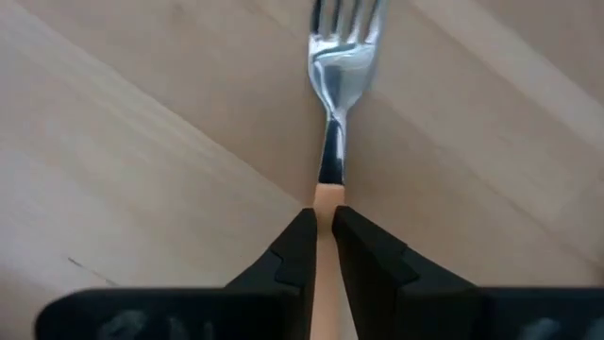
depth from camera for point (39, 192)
~10 centimetres
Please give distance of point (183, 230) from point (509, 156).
~11 centimetres
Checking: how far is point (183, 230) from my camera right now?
~10 centimetres
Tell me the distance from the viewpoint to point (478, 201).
~10 centimetres
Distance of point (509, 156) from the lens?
~10 centimetres
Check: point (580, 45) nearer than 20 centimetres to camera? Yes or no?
yes
